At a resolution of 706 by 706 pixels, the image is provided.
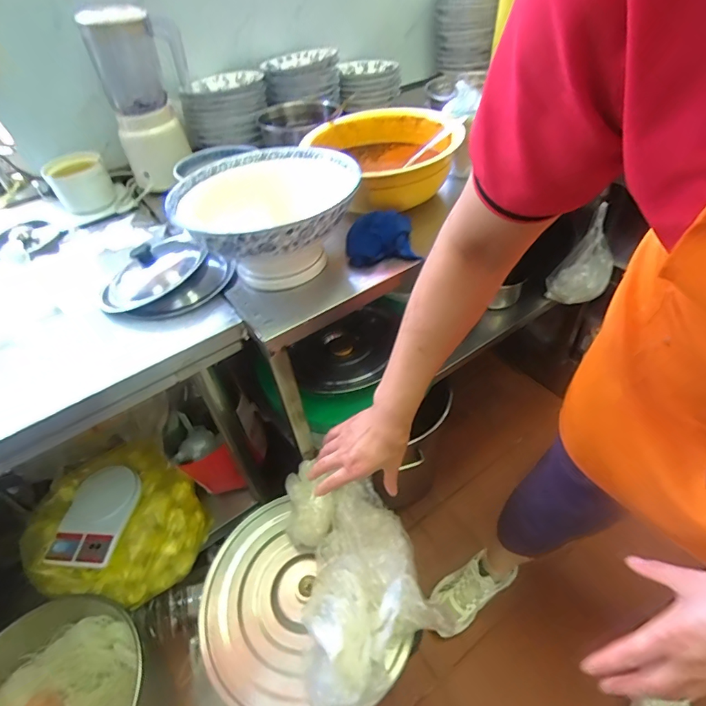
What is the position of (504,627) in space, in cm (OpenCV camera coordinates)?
(34.8, 63.1, 98.8)

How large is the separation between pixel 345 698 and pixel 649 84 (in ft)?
2.35

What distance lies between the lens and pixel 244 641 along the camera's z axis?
0.68 m

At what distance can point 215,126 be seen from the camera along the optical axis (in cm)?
94.6

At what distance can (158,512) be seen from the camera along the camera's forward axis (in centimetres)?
95.3

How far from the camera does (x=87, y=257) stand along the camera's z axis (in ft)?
2.70

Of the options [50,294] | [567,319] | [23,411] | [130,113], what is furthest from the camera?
[567,319]

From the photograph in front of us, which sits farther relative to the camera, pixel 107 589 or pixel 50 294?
pixel 107 589

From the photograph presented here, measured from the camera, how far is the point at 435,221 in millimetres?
831

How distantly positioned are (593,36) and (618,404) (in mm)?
451

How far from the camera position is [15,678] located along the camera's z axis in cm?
80.5

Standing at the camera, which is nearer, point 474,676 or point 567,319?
point 474,676

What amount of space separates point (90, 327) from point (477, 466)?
106.2 cm

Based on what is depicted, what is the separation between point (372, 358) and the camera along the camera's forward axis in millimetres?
907

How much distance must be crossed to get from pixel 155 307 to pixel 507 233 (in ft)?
1.76

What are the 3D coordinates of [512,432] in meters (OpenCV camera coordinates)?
(0.496, 0.247, 1.339)

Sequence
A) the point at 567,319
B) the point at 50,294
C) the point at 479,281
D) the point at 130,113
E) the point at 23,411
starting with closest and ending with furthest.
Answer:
1. the point at 479,281
2. the point at 23,411
3. the point at 50,294
4. the point at 130,113
5. the point at 567,319

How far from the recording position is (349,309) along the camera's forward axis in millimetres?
683

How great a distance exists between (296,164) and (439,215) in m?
0.28

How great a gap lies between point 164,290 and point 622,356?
0.65 metres

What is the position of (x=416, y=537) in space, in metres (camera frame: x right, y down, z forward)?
(0.170, 0.492, 1.146)

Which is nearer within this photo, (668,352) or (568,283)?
(668,352)

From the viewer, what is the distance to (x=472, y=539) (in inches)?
44.25
